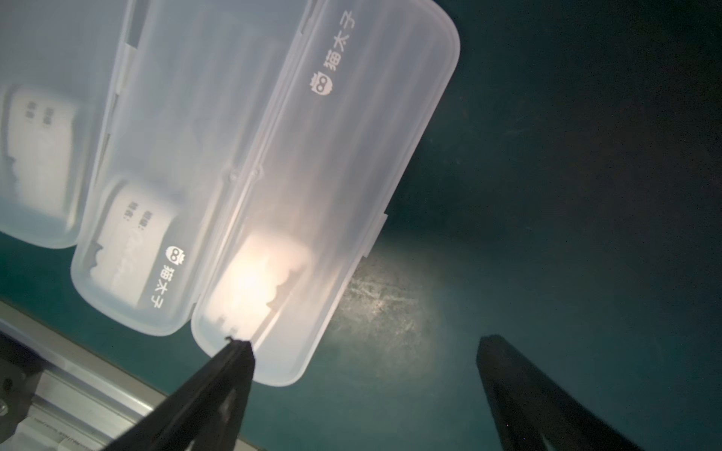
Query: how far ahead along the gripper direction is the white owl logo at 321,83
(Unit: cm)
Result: 9.1 cm
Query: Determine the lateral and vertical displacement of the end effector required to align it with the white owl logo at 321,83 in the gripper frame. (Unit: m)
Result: 0.023 m to the left / 0.087 m up
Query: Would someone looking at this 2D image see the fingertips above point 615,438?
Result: yes
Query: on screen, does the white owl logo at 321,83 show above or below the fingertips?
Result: above
